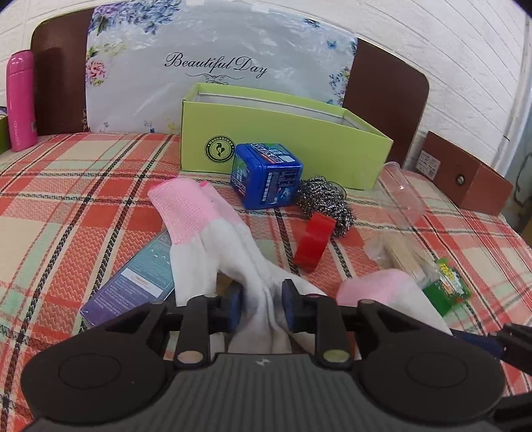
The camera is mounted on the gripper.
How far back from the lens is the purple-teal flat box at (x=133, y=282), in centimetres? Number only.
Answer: 13.4
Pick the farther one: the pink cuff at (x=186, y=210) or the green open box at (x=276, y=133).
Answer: green open box
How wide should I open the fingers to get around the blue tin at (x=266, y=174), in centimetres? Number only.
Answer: 7.5
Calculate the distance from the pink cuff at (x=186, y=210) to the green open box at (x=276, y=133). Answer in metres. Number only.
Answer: 0.162
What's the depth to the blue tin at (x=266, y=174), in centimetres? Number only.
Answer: 22.7
